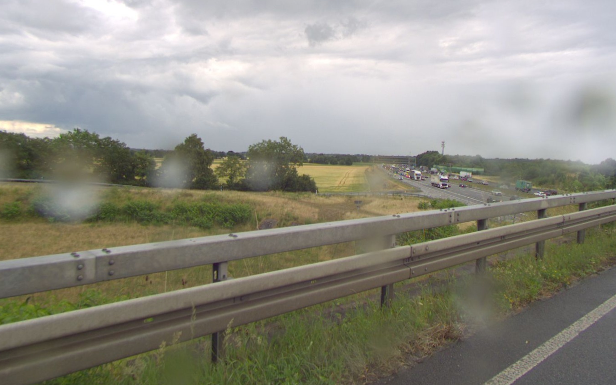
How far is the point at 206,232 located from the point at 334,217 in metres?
20.7

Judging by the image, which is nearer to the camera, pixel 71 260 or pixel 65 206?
pixel 71 260

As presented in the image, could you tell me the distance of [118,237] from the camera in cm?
6395

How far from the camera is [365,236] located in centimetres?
6328

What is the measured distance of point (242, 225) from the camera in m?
76.2

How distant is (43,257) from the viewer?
50993 millimetres

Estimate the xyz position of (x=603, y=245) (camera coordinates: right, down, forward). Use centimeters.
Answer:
(502, 86, 807)

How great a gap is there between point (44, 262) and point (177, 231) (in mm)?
23620

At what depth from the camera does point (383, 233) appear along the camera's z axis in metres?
60.9

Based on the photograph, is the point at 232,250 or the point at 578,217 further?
the point at 232,250

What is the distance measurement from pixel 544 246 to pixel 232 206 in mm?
72587

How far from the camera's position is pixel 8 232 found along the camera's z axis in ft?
212

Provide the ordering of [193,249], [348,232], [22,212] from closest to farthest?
[193,249] → [348,232] → [22,212]

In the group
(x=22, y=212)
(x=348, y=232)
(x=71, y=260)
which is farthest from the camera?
(x=22, y=212)

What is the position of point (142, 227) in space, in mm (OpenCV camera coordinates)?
(-27481, 5480, 73745)

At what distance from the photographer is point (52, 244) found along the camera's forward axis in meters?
58.3

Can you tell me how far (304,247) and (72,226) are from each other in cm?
3894

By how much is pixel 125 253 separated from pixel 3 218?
110ft

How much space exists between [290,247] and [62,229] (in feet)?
118

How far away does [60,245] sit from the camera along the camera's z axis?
57291mm

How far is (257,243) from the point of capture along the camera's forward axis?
2569 inches

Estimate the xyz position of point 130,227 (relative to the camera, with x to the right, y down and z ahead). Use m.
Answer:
(-29.24, 5.49, 73.00)

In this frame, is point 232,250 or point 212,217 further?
point 212,217
